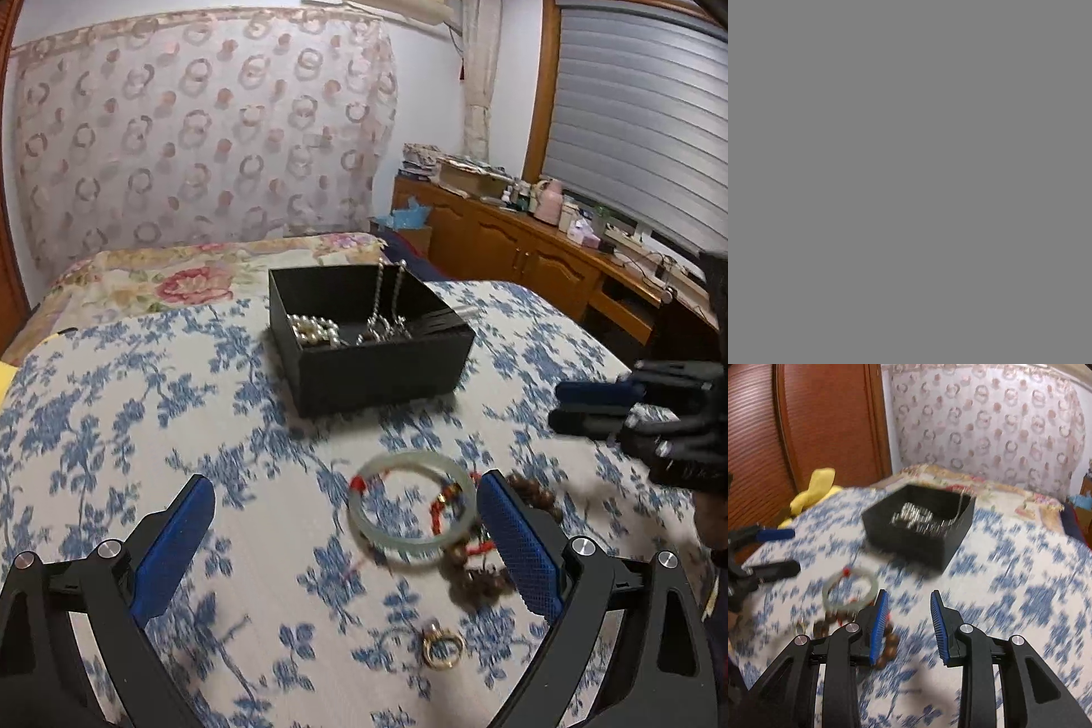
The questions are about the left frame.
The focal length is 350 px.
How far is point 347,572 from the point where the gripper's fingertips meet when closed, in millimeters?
66

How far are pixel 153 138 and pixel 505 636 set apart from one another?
2.159m

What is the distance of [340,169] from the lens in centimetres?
190.4

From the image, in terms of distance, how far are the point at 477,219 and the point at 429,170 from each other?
1.899 ft

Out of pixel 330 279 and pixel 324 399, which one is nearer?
pixel 324 399

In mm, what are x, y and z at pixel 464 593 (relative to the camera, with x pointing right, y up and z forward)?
(54, -118, 144)

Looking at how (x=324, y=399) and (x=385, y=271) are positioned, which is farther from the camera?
(x=385, y=271)

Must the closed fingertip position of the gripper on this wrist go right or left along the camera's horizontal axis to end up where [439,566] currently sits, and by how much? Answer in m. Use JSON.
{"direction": "right", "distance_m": 0.048}

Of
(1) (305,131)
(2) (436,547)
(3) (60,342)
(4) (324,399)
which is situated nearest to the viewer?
(2) (436,547)

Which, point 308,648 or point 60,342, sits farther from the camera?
point 60,342

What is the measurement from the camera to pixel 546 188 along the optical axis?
1418 mm

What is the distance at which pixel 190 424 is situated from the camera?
0.209 meters

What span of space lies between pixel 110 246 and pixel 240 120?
102.8 centimetres

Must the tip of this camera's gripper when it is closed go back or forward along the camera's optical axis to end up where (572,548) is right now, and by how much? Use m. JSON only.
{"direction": "back", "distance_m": 0.064}

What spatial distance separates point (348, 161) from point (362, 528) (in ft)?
7.178

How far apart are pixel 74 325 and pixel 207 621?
2.978ft

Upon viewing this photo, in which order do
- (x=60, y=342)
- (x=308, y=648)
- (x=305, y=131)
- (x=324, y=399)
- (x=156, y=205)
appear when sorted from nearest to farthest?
1. (x=308, y=648)
2. (x=324, y=399)
3. (x=60, y=342)
4. (x=156, y=205)
5. (x=305, y=131)

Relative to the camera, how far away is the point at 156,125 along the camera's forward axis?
1266 mm

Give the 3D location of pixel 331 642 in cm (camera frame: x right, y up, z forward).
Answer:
(-1.3, -12.6, 11.8)

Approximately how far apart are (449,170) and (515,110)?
2.192 feet

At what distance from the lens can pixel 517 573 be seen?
0.075 metres

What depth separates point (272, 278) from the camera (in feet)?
0.883

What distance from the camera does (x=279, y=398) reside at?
241mm

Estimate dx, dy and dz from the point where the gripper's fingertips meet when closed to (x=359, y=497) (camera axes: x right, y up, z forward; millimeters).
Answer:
(4, -32, 52)

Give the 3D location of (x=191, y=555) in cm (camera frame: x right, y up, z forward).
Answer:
(-5.2, -5.7, 8.2)

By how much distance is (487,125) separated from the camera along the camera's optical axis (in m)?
1.719

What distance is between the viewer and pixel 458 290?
0.446 m
